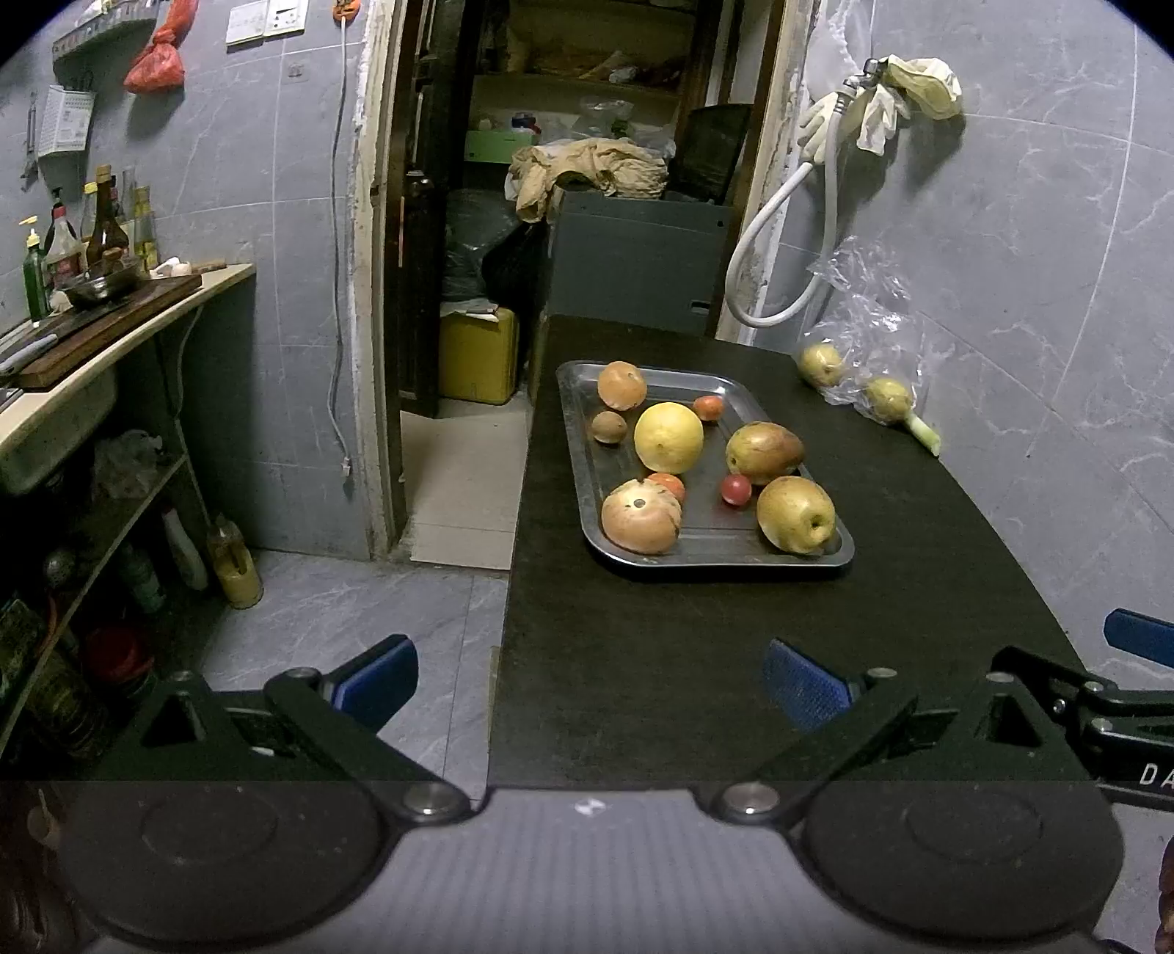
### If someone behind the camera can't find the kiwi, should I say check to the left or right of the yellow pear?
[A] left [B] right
[A]

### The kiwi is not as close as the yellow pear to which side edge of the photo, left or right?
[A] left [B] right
[B]

